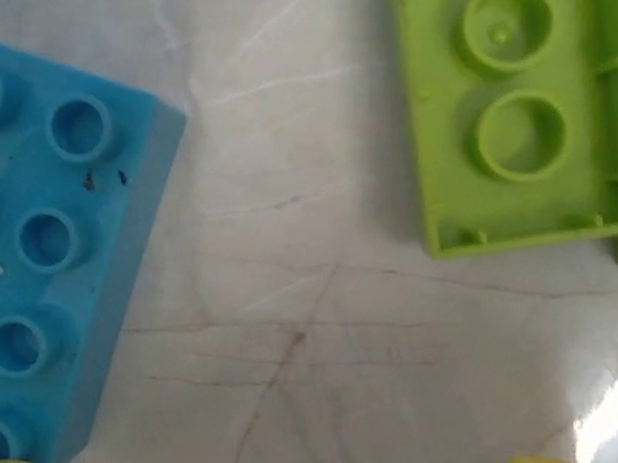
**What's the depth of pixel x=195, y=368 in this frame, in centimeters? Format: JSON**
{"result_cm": 10.4}

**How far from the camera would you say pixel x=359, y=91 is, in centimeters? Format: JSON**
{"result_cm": 10.2}

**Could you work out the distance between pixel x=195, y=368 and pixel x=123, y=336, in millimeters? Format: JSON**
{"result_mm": 14}

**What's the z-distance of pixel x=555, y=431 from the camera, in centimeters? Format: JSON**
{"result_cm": 10.3}

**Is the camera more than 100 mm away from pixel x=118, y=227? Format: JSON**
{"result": false}

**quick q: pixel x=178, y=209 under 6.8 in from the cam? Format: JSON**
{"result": true}

